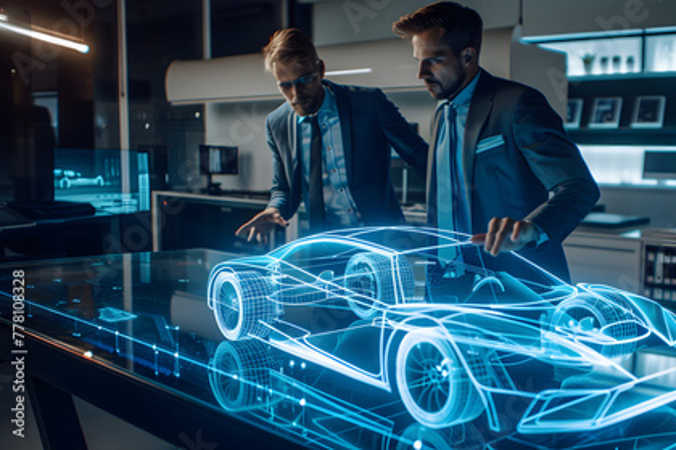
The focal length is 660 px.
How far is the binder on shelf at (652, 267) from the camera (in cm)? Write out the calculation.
Opposite edges: (652, 246), (648, 284)
Physical size: about 21.2 cm
Size in pixels = sqrt((652 - 648)^2 + (284 - 246)^2) = 38 px
Depth = focal length * physical size / size in pixels = 660 * 21.2 / 38 = 368.2 cm
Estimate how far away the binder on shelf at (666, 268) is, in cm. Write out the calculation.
Opposite edges: (667, 247), (667, 284)
Physical size: about 20.6 cm
Size in pixels = 284 - 247 = 37 px
Depth = focal length * physical size / size in pixels = 660 * 20.6 / 37 = 367.5 cm
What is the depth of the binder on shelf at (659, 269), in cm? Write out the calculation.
Opposite edges: (659, 252), (658, 283)
Physical size: about 17.5 cm
Size in pixels = sqrt((659 - 658)^2 + (283 - 252)^2) = 31 px
Depth = focal length * physical size / size in pixels = 660 * 17.5 / 31 = 372.6 cm
